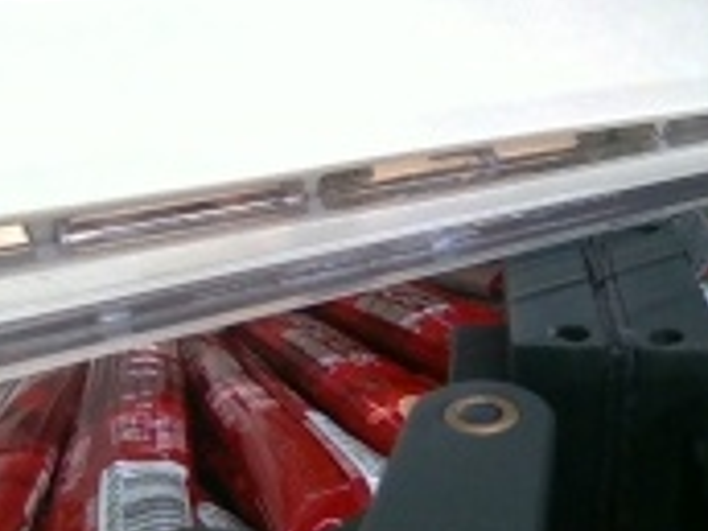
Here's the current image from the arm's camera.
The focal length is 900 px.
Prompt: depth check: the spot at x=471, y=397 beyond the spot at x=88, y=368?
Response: no

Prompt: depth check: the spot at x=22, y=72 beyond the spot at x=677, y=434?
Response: yes

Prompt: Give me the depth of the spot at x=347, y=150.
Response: 6.6 inches

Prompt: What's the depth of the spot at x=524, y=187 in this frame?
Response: 7.2 inches

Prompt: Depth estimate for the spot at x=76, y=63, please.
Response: 6.8 inches

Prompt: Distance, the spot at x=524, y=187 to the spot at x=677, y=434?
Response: 4.0 inches

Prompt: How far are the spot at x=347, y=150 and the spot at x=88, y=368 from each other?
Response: 2.7 inches

